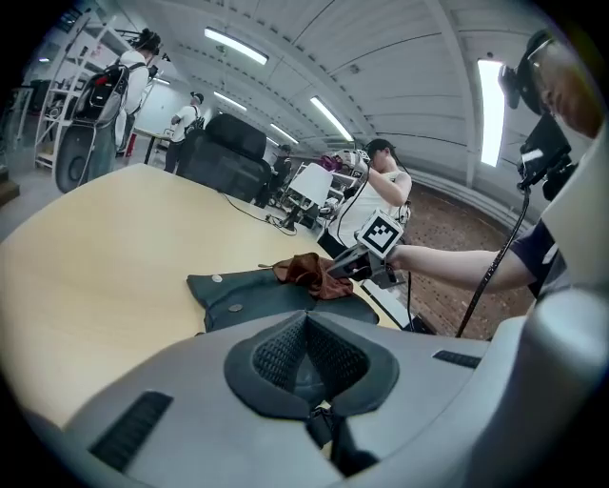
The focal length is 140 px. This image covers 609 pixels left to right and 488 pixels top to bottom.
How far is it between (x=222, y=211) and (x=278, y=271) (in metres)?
0.351

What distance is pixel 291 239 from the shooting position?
645mm

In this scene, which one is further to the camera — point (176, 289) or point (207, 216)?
point (207, 216)

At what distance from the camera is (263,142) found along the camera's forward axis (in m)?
0.687

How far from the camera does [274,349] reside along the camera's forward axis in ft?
0.231

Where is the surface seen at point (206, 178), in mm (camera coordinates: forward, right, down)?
(631, -513, -333)

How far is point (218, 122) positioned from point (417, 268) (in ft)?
3.278

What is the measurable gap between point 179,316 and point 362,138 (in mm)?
3696

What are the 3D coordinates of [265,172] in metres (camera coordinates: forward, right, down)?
(0.757, -0.217, -0.400)

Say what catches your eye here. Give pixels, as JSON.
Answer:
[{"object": "backpack", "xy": [266, 300]}]

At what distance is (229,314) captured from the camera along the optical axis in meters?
0.156

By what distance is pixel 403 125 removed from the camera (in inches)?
66.42

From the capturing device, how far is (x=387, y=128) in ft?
6.573

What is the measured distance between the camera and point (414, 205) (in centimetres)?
239.1

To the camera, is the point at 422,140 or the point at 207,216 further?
the point at 422,140

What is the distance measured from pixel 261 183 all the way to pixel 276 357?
84.3 cm

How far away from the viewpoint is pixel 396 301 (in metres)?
2.159

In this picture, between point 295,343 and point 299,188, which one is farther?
point 299,188
